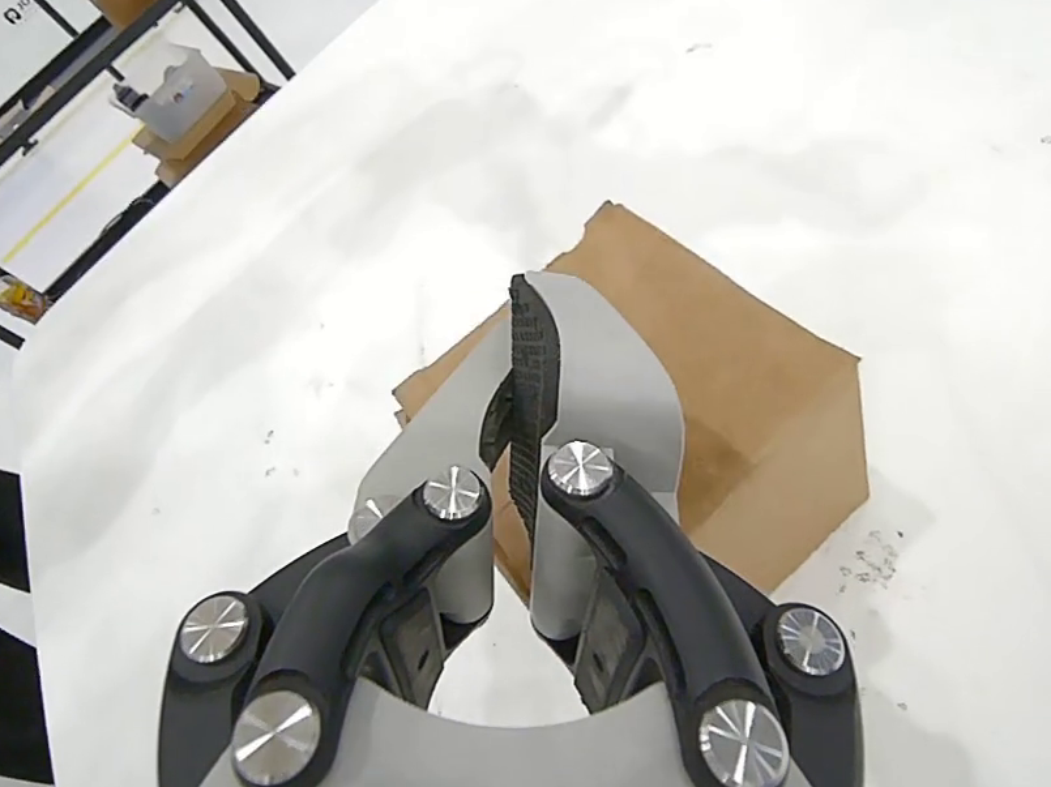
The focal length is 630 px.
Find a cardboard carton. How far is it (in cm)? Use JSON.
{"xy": [773, 409], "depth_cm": 12.2}
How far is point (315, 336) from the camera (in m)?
0.340
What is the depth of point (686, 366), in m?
0.136
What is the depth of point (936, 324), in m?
0.193
